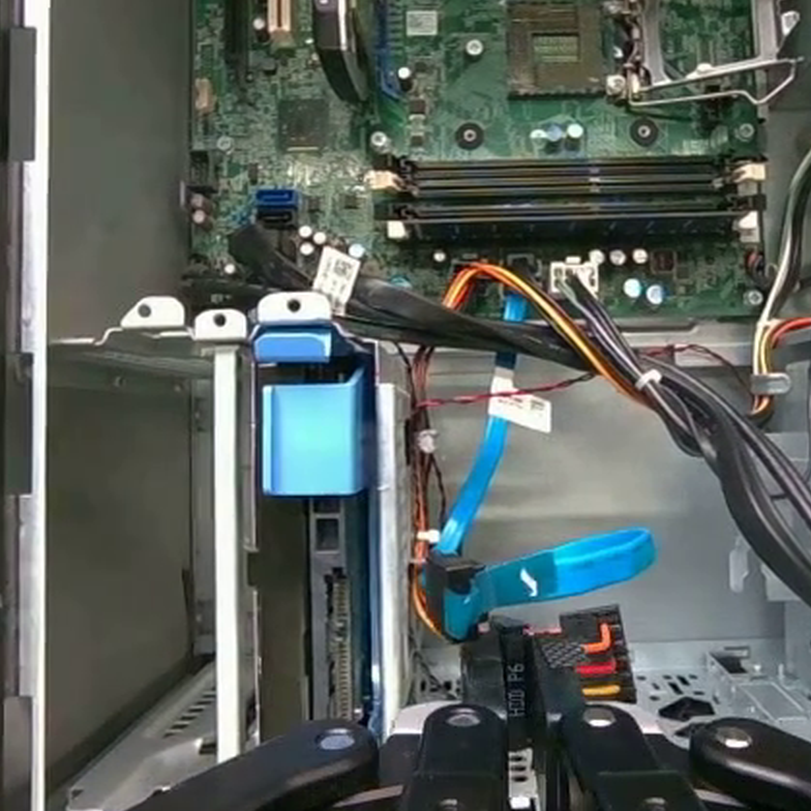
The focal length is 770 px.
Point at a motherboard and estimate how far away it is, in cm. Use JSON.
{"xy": [415, 107], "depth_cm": 32.8}
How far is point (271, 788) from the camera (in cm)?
9.4
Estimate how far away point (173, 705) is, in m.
0.250
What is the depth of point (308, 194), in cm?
32.7
